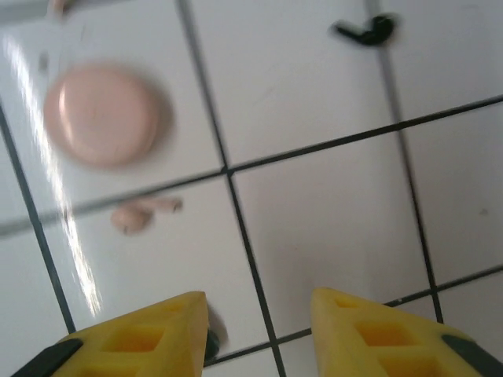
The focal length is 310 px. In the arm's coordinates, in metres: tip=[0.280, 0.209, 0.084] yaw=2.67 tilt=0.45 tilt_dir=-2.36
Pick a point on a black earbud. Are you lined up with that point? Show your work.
Black earbud: at (381, 25)
Spot straight below the gripper: (235, 251)
Gap right in the picture ≈ 0.080 m
Gap up in the picture ≈ 0.119 m
Picture right, in the arm's axes = (cos(yaw), sin(yaw)) = (cos(2.67), sin(2.67)) = (-0.891, 0.454)
Picture up, in the arm's axes = (-sin(yaw), cos(yaw)) = (-0.454, -0.891)
Move = gap right × picture right + gap up × picture up = 0.080 × (-0.891, 0.454) + 0.119 × (-0.454, -0.891) = (-0.125, -0.070) m
New position = tip + move = (0.280, 0.209) + (-0.125, -0.070) = (0.155, 0.139) m
Distance to move = √((-0.125)² + (-0.070)²) = 0.143 m
Lined up (within 0.02 m)? 0.143 ≥ 0.02, so no
